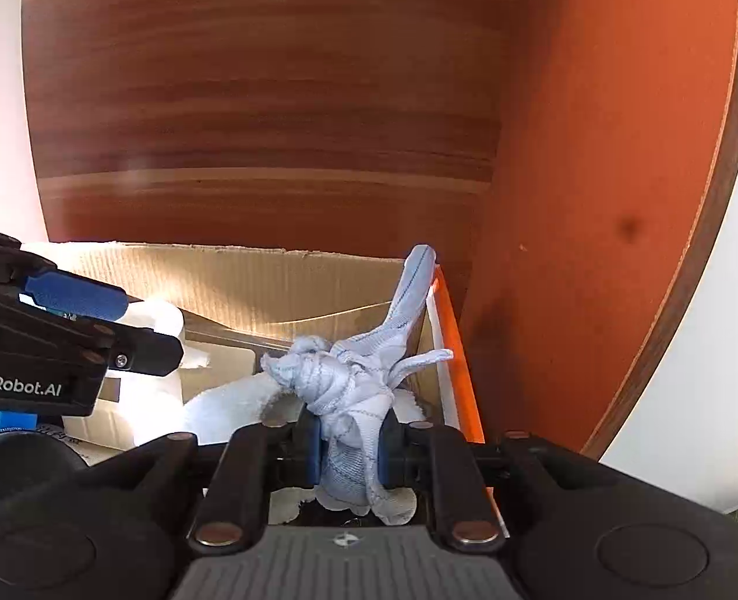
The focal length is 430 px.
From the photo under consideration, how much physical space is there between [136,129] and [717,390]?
0.39 m

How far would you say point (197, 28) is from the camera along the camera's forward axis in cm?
25.3

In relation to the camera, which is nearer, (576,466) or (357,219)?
(576,466)

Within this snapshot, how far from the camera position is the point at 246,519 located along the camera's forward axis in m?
0.06

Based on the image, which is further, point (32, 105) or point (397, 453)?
point (32, 105)

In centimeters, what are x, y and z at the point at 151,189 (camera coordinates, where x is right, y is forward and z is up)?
(-17.8, 31.8, 9.2)

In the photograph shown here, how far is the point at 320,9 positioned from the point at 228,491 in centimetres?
31.1

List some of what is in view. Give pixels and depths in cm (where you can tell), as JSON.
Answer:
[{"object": "knotted pale blue cloth", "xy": [348, 390], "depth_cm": 11.0}, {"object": "white pump bottle", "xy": [165, 323]}, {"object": "side panel", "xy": [604, 198]}]

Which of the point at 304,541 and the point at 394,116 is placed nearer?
the point at 304,541

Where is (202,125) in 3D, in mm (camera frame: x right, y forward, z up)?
(-126, 296, 134)

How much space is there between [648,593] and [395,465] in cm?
6.2

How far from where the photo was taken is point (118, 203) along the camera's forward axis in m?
0.32

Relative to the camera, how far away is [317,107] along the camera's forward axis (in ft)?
1.00

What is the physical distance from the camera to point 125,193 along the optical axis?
1.033 feet

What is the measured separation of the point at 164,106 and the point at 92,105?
0.06 m

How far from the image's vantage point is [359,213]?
13.77 inches

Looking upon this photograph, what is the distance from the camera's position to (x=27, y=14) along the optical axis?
0.693ft

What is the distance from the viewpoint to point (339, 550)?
53mm
